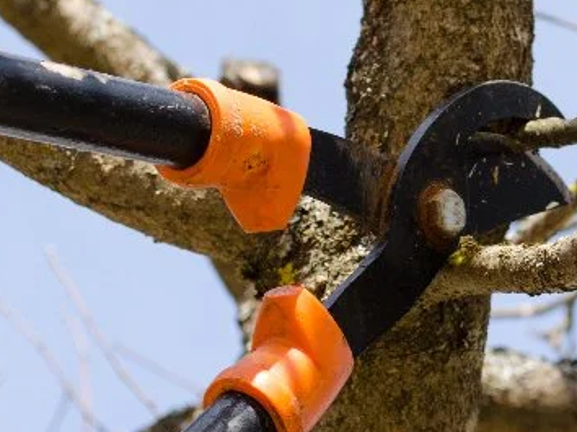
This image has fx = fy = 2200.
Operator: Which one is closer to the lens, the orange grip at pixel column 248, row 155 or the point at column 470, row 38, in this image?
Robot: orange grip at pixel column 248, row 155
Operator: How far is the curved blade at pixel column 463, row 173 from where the picture was taken in cm? Just the number.
Robot: 85.5
Operator: Say the depth of the point at column 409, row 351. (Unit: cm) Just the number.
Robot: 86.9
Operator: Camera-to-point at column 225, row 150 range in cm? Just the number.
Robot: 77.2
Operator: How much is the distance from the orange grip at pixel column 248, row 155 to the curved blade at pixel column 463, row 173 in cm? Just the number.
Robot: 10.8
